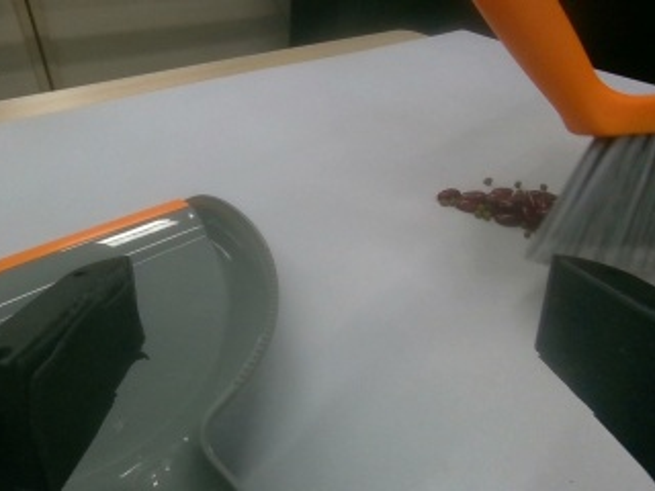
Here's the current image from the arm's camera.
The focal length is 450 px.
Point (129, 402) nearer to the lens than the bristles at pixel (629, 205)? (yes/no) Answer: Yes.
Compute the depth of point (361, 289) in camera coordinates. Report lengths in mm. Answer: 222mm.
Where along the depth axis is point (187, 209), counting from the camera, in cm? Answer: 24.3cm.
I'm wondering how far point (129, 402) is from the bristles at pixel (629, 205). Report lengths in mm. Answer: 226mm.
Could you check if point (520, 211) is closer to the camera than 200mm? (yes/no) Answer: No.
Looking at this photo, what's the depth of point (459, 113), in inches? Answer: 15.9in.
